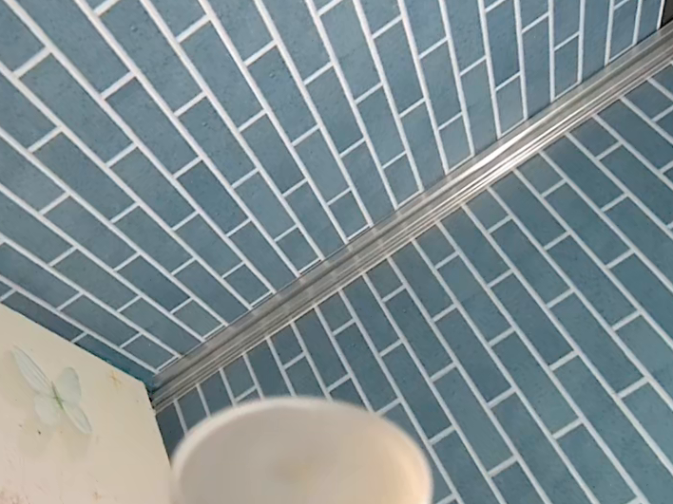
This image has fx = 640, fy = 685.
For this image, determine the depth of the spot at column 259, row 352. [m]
~0.894 m

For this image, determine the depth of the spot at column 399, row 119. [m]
~0.768 m

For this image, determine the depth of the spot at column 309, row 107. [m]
~0.687 m

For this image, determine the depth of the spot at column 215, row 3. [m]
~0.551 m

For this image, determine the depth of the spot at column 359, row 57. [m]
~0.671 m

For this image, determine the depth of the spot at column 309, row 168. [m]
~0.753 m

